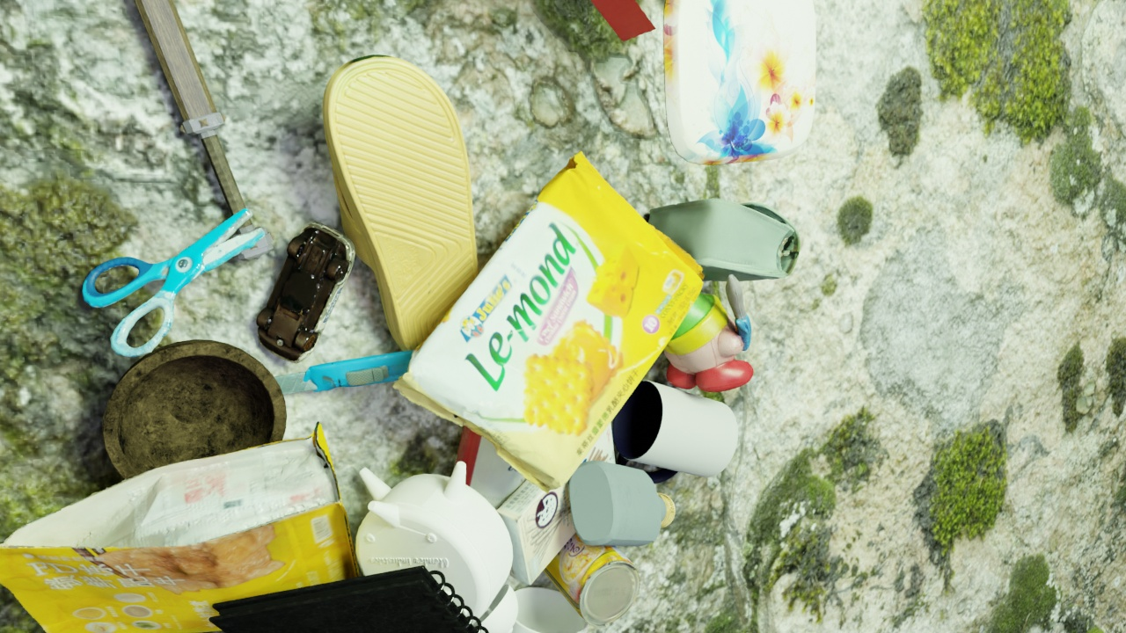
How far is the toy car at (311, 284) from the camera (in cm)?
63.2
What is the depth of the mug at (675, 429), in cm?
80.8
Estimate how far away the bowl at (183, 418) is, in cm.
60.4
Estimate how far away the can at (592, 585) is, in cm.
76.2
